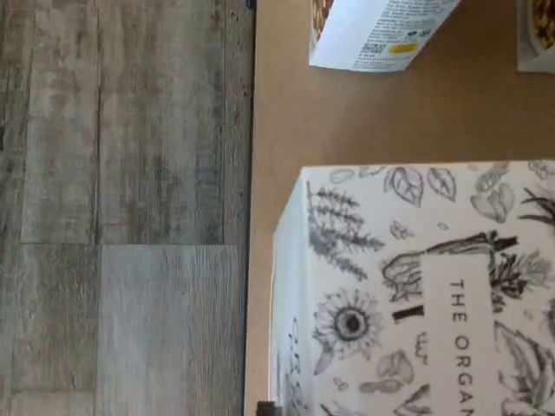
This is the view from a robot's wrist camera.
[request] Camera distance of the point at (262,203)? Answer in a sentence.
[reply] The estimated depth of the point at (262,203) from the camera is 29.9 centimetres.
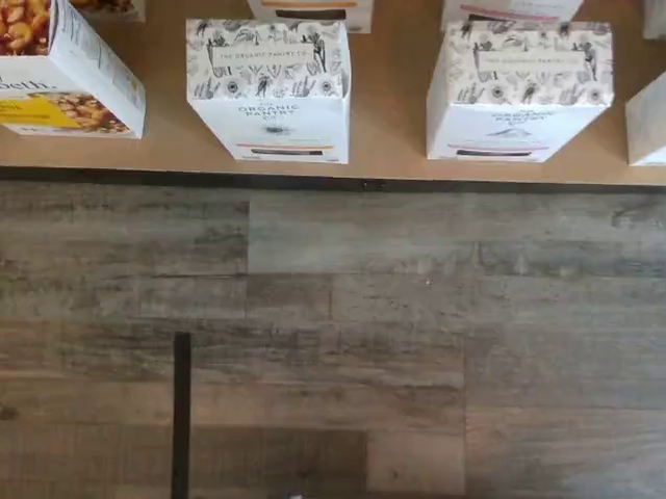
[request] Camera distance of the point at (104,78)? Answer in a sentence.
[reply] The estimated depth of the point at (104,78) from the camera is 55.8 centimetres.
